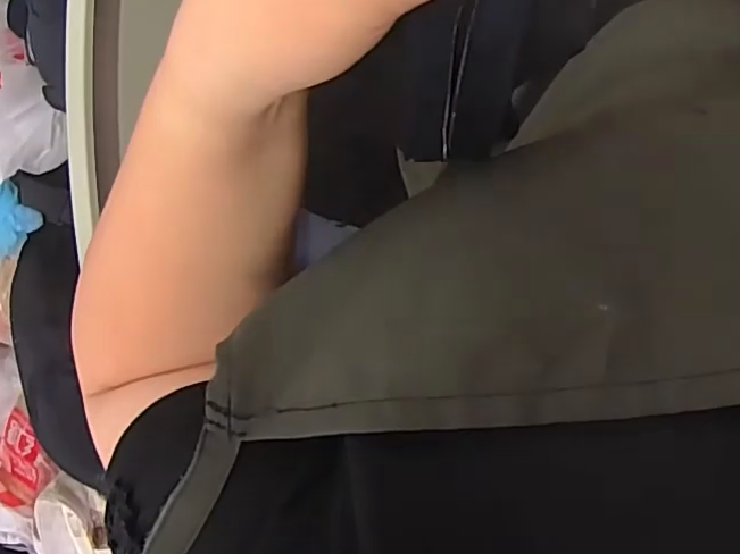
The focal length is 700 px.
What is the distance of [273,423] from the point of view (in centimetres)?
22.6

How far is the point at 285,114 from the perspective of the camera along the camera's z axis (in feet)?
0.749

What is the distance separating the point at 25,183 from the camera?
60.8 centimetres

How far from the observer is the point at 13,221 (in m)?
0.622

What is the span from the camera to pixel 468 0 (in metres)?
0.190

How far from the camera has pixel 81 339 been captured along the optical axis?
1.037ft

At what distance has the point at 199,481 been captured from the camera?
8.83 inches

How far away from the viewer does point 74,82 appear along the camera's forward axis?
461 mm
